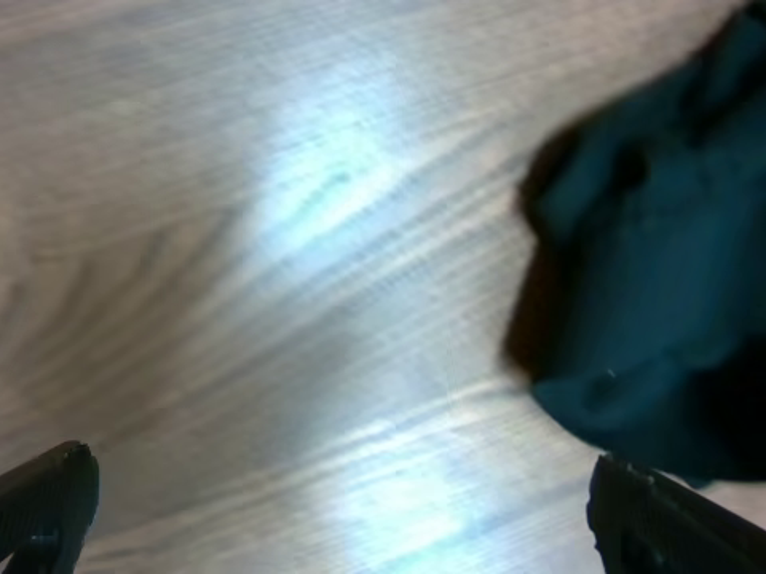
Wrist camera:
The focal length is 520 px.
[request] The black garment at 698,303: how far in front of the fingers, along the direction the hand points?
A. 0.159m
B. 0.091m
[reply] A. 0.159m
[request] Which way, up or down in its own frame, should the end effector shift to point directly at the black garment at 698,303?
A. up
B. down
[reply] B. down
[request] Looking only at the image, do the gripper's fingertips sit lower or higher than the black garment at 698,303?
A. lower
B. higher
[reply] A. lower
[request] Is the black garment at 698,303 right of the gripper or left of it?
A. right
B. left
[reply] A. right
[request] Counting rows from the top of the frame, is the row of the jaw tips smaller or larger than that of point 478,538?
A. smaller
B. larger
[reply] A. smaller
